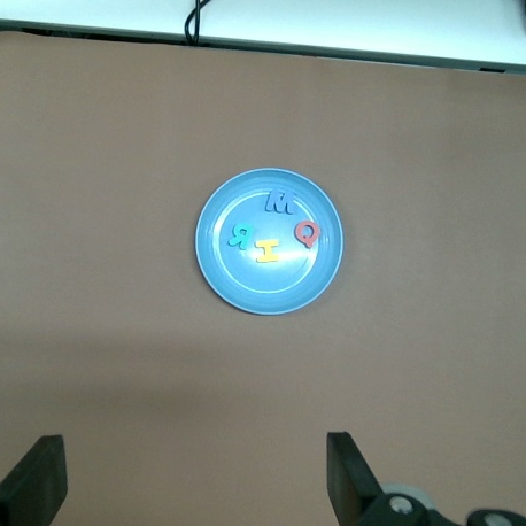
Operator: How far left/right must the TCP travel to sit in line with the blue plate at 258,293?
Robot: 59 mm to the right.
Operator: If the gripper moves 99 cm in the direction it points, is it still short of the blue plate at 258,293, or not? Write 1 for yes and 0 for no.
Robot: 0
